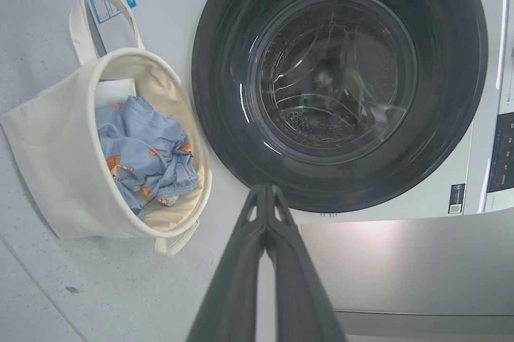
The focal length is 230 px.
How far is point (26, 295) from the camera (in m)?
0.349
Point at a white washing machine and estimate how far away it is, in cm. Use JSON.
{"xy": [371, 100], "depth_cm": 43.9}
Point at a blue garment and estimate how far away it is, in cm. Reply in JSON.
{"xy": [145, 145], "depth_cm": 38.7}
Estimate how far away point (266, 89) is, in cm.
49.1
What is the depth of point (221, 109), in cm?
46.9
